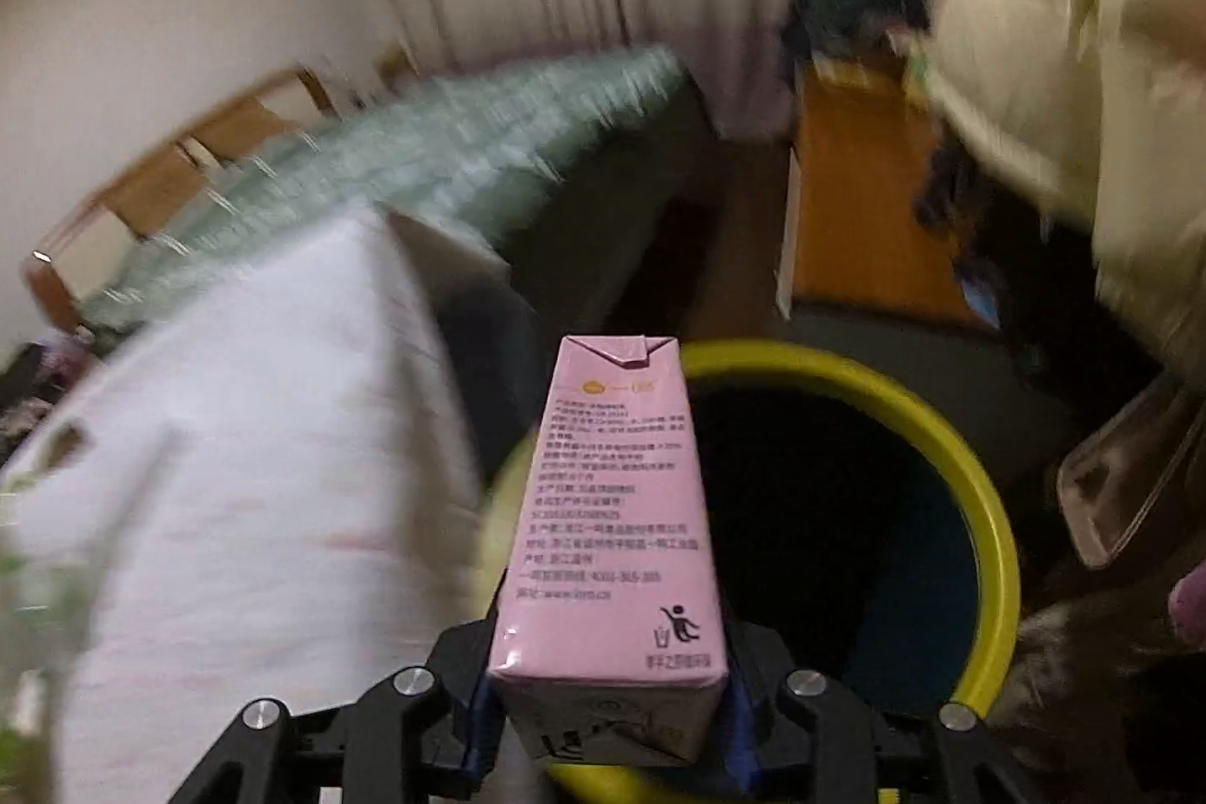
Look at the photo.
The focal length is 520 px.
I'd like to know the width of the pink carton.
Answer:
Best guess: 0.038 m.
Tell me which of the pink carton and the yellow-rimmed blue bin sits nearer to the lens.
Answer:
Should be the pink carton.
